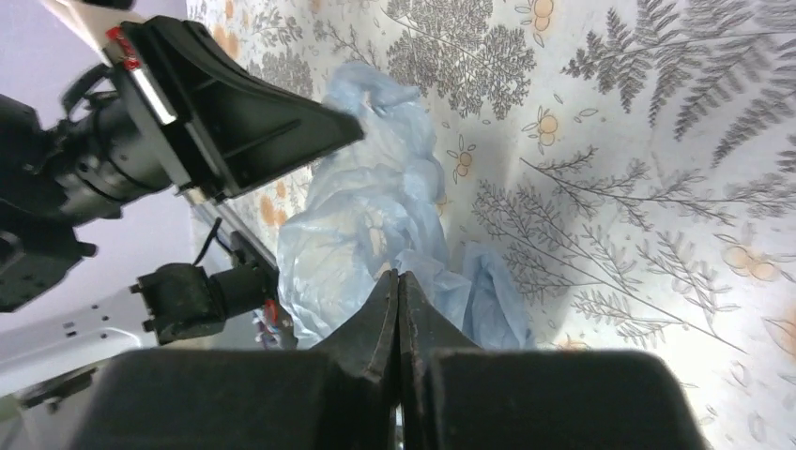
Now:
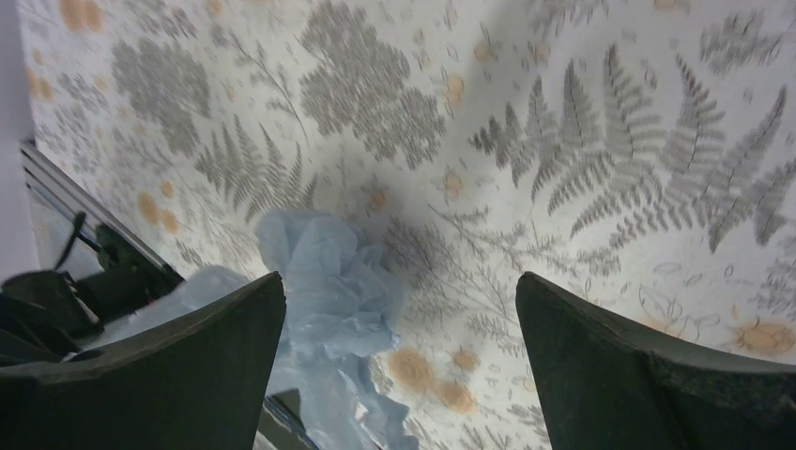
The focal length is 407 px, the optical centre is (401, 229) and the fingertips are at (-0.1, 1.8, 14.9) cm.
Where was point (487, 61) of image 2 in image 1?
out of view
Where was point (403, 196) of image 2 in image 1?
[491, 153]
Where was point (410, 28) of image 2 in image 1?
out of view
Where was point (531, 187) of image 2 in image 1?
[649, 110]
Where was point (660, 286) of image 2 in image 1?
out of view
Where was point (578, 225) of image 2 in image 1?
[724, 148]
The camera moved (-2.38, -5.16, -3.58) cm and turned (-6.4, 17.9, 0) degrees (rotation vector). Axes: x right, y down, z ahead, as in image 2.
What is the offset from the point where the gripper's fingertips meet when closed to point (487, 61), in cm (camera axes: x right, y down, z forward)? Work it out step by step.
In image 1: out of view, so can't triangulate
Depth ≈ 22.8 cm
Right of the camera = (x − centre x) × depth ÷ focal length = (487 − 401) × 22.8 ÷ 407 = 4.8 cm
Down from the camera = (y − centre y) × depth ÷ focal length = (61 − 229) × 22.8 ÷ 407 = -9.4 cm
Offset = (right, down, depth) − fingertips = (4.8, -9.4, 22.8) − (-0.1, 1.8, 14.9) = (4.9, -11.2, 7.9) cm
Between the fingers? no
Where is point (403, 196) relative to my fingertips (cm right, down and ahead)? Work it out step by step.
In image 1: (491, 153)
Lens distortion: small
With the camera's turn undone = (491, 153) rotated by (6.4, -17.9, 0) degrees = (363, 106)
Parallax in y = 106 − 196 = -90 px
Pixels from centre = 106 − 229 = -123 px
Depth = (focal length × move down − pixels from centre × move ahead) ÷ parallax = (407 × (-5.16) − (-123) × (-3.58)) ÷ (-90) = (-2100.12 − 440.34) ÷ (-90) = -2540.46 ÷ (-90) = 28.2 cm
Right of the camera = (x − centre x) × depth ÷ focal length = (403 − 401) × 28.2 ÷ 407 = 0.1 cm
Down from the camera = (y − centre y) × depth ÷ focal length = (196 − 229) × 28.2 ÷ 407 = -2.3 cm
Offset = (right, down, depth) − fingertips = (0.1, -2.3, 28.2) − (-0.1, 1.8, 14.9) = (0.2, -4.1, 13.3) cm
Between the fingers? no
